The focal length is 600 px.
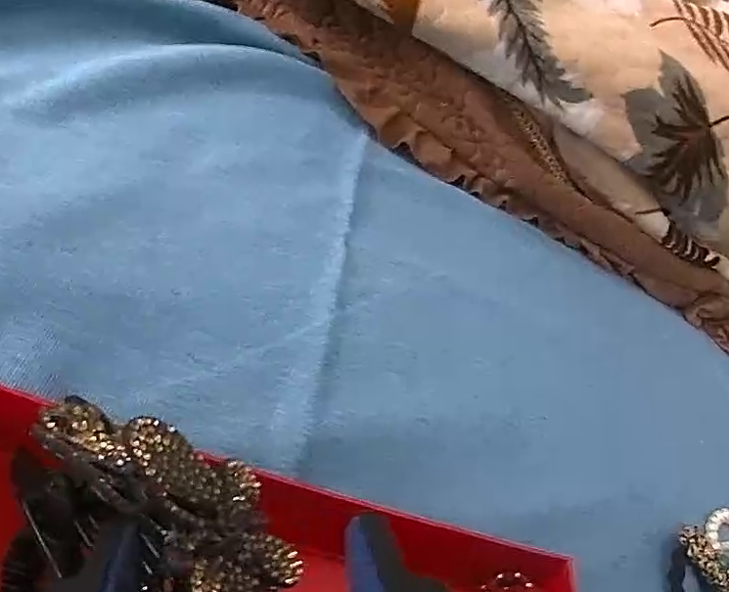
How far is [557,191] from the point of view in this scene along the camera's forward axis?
479mm

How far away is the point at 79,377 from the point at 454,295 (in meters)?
0.23

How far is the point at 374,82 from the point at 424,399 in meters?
0.28

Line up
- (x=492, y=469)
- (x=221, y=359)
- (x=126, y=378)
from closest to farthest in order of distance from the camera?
1. (x=126, y=378)
2. (x=221, y=359)
3. (x=492, y=469)

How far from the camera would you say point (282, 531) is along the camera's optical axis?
185 mm

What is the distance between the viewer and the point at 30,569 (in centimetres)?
13.4

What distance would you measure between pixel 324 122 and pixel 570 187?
215 mm

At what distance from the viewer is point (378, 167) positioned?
420mm

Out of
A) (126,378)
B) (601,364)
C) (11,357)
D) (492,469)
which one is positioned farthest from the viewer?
(601,364)

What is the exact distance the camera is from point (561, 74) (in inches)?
16.17

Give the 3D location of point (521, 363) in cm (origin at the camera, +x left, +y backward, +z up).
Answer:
(-9.2, -34.2, -3.7)

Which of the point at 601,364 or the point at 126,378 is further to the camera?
the point at 601,364

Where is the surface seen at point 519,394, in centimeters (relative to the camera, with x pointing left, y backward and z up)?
(-8.6, -32.1, -5.2)

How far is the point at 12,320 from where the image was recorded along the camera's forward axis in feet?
0.63

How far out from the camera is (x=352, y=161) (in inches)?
15.84

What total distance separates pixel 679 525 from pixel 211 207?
13.13 inches

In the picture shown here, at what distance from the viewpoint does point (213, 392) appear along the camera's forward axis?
221mm

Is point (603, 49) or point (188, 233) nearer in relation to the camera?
point (188, 233)

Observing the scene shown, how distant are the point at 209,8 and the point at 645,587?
0.46 meters

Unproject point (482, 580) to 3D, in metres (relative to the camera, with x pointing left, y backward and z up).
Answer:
(-0.048, -0.204, -0.104)

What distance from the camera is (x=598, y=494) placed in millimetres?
299

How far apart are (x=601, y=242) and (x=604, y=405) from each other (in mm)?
192
